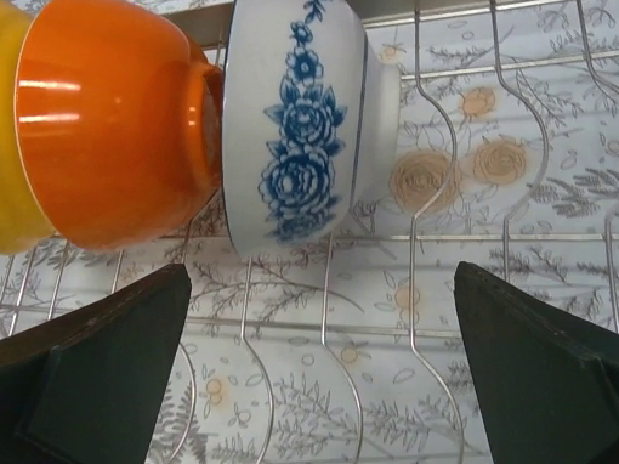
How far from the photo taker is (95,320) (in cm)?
9.9

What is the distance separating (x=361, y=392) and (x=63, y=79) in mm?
189

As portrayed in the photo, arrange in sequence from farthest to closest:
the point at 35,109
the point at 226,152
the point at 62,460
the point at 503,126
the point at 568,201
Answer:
the point at 503,126 > the point at 568,201 > the point at 35,109 > the point at 226,152 > the point at 62,460

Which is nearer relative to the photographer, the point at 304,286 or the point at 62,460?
the point at 62,460

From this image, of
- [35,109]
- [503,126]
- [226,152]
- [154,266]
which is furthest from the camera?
[154,266]

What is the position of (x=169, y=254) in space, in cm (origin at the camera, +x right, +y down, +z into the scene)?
(-8.8, 1.4, 30.2)

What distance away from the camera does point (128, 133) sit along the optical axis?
178mm

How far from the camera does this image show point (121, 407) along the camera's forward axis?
104mm

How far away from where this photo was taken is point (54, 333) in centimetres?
9.2

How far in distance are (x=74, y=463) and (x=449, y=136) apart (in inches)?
9.28

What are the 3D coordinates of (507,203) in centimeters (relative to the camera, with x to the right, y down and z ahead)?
(10.3, -1.5, 24.3)

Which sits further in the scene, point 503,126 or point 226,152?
point 503,126

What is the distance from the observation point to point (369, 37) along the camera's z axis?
0.303 m

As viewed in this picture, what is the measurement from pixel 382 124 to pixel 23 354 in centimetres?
13.1

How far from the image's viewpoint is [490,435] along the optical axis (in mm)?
119

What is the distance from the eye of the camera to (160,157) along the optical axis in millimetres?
188

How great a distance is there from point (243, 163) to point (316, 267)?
0.129 m

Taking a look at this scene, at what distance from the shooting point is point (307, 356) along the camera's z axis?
9.99 inches

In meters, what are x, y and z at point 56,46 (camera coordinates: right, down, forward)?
(-0.091, -0.066, 0.170)

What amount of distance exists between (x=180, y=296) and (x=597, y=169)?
0.692ft

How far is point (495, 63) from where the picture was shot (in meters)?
0.264

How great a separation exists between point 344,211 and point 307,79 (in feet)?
0.176

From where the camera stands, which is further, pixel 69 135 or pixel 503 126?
pixel 503 126
